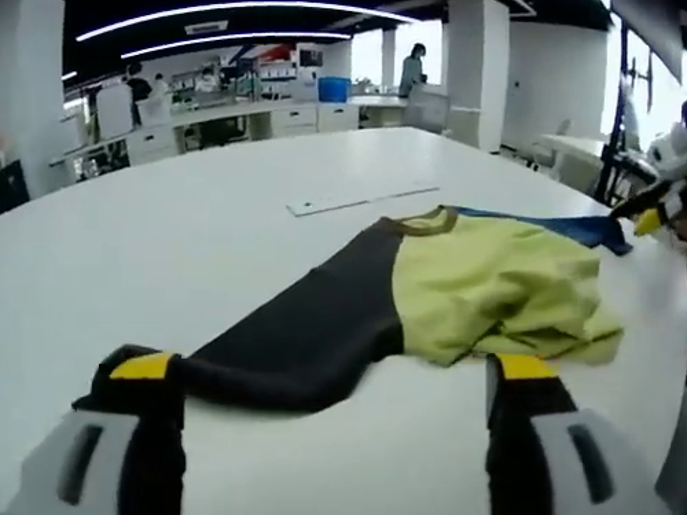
the surface at x=381, y=217 depth estimate = 415mm
the large white table at x=85, y=271 vs the thin pale strip at x=359, y=201 nearer camera = the large white table
camera distance difference the surface at x=449, y=328 vs the surface at x=265, y=481 = 97mm
the surface at x=307, y=208 depth (from camera) = 457mm
the surface at x=550, y=81 z-depth = 3144mm
the surface at x=462, y=24 camera distance = 3088mm
